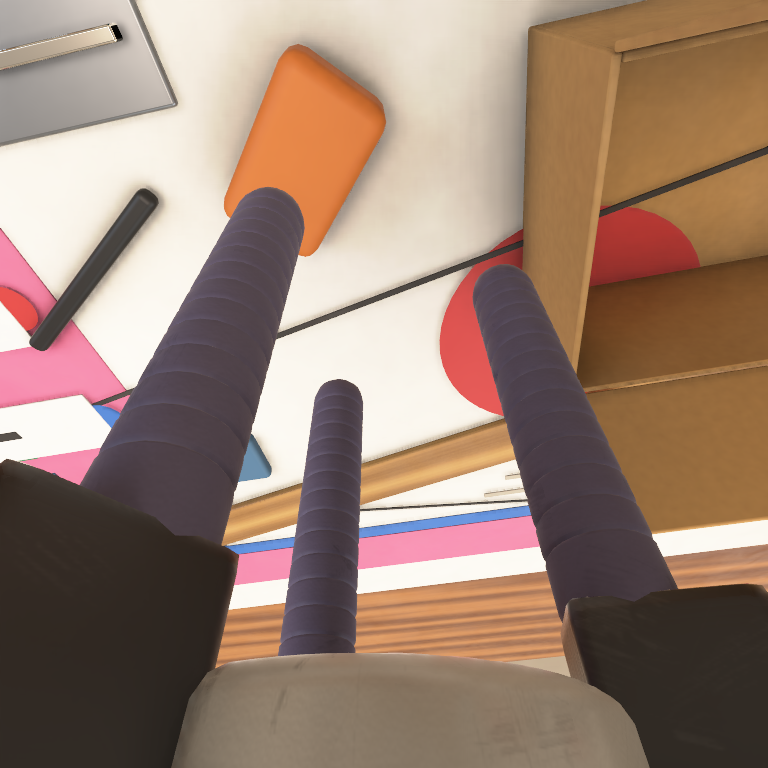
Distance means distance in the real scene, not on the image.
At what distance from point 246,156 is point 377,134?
0.059 metres

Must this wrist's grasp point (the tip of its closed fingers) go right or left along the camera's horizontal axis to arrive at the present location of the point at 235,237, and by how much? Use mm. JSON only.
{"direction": "left", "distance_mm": 26}

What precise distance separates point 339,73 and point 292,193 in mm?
52

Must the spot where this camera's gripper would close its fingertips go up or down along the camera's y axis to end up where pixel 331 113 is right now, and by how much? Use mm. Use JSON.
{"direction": "up", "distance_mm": 87}

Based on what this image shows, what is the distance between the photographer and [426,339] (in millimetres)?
307

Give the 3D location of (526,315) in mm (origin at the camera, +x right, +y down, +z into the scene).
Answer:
(33, -16, 106)

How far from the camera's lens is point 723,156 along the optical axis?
0.235 m

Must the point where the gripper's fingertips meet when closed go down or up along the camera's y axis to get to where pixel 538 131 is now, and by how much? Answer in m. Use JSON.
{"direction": "up", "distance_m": 0.089}

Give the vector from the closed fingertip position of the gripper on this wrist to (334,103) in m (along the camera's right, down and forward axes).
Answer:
(-0.017, -0.090, 0.048)

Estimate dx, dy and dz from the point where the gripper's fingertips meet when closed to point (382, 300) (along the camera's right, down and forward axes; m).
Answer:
(0.003, -0.027, 0.146)

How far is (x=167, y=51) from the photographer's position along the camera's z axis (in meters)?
0.197

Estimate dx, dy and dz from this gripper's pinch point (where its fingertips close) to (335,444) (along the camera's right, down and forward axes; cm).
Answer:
(-1.1, 4.3, -0.6)

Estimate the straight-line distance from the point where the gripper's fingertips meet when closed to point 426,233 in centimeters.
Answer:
13.5

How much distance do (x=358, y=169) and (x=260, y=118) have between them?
46 mm

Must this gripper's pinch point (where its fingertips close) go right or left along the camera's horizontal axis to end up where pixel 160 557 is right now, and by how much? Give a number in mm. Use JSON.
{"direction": "left", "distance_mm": 18}

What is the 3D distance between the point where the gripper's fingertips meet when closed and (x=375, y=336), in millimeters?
165

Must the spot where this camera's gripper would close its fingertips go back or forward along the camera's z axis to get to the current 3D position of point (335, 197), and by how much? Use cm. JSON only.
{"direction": "forward", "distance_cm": 7.4}

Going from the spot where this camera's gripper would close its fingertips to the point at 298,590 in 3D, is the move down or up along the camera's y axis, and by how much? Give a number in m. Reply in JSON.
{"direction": "down", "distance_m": 0.072}

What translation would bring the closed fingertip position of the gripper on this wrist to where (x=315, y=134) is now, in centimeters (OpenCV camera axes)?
(-2.6, -8.1, 5.5)

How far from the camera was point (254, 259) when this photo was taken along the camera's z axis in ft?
0.276
